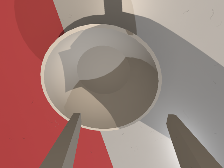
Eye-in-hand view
Of the spot at (222,165) and the bowl at (101,76), the more distant from the viewpoint is the spot at (222,165).
The camera sees the spot at (119,94) at a depth of 19.0 centimeters.
Of the spot at (60,88) and the spot at (210,98), the lower depth value goes to the spot at (60,88).
The spot at (141,4) has a depth from the camera of 15.1 centimeters.
